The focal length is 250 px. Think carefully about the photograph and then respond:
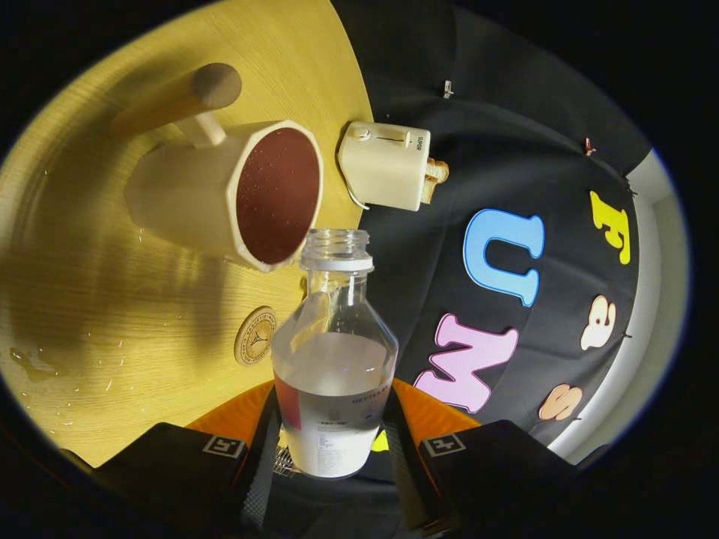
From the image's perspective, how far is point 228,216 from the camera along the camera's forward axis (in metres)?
0.061

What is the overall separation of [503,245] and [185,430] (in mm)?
849

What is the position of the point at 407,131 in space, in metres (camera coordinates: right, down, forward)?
(0.091, -0.283, 0.369)

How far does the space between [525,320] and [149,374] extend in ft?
2.958

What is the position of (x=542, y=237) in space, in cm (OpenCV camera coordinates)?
(64.4, -13.4, 67.7)

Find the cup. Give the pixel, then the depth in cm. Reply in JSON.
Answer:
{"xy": [226, 195], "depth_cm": 5.7}

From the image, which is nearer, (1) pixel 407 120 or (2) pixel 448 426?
(2) pixel 448 426

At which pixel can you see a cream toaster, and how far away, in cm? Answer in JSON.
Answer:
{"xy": [387, 164], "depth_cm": 38.0}

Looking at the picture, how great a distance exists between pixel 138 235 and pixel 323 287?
0.440ft

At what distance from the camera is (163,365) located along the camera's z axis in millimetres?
135

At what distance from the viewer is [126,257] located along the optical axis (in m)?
0.103

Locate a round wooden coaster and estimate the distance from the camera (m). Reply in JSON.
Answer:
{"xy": [256, 335], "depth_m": 0.275}

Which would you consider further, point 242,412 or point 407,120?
point 407,120

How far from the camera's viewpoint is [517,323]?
2.185 ft

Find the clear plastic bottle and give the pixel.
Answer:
(335,358)

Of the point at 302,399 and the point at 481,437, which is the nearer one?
the point at 481,437

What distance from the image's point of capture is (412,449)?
65mm

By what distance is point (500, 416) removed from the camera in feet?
2.086

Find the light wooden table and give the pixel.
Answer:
(75, 299)

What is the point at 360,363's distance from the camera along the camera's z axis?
9.0 cm

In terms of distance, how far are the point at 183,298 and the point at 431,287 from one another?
26.12 inches

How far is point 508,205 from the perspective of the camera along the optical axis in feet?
2.311
